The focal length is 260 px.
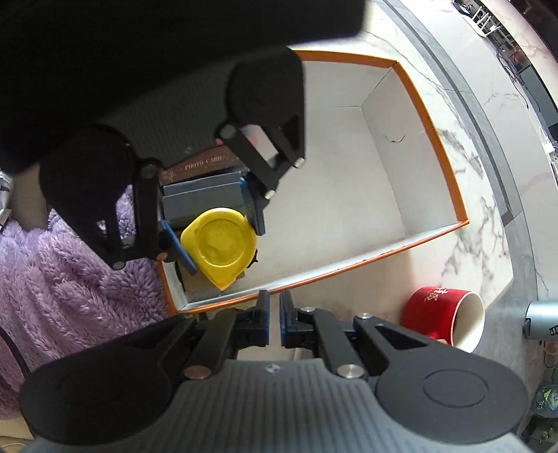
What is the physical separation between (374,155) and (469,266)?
276 millimetres

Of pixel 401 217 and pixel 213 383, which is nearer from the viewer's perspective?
pixel 213 383

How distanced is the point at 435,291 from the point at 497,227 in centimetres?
28.2

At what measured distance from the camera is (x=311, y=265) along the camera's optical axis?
0.35 metres

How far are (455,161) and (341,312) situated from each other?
38.0 centimetres

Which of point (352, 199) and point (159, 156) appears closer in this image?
point (159, 156)

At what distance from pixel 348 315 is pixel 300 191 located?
19.0 cm

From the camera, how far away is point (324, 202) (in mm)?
368

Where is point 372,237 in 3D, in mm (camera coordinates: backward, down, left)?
(-368, 2, -143)

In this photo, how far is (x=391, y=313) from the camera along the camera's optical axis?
1.162 feet

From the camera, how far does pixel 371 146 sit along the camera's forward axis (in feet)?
1.29

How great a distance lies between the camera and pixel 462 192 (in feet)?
1.34

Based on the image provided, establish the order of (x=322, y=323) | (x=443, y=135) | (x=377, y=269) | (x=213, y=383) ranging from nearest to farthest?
(x=213, y=383) < (x=322, y=323) < (x=377, y=269) < (x=443, y=135)

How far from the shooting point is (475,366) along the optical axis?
0.155ft

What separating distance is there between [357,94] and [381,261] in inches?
10.71

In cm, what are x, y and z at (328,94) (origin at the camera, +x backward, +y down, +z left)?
(-35.6, -22.1, -8.1)

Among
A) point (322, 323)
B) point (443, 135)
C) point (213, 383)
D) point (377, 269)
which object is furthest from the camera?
point (443, 135)

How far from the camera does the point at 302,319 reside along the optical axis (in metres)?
0.10

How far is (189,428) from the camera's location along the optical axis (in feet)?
0.12

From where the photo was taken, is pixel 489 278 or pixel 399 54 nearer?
pixel 489 278

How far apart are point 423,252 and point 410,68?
0.43 meters

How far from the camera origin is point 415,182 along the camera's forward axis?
33.6cm

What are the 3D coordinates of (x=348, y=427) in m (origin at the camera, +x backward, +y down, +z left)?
(-0.038, 0.037, -0.014)
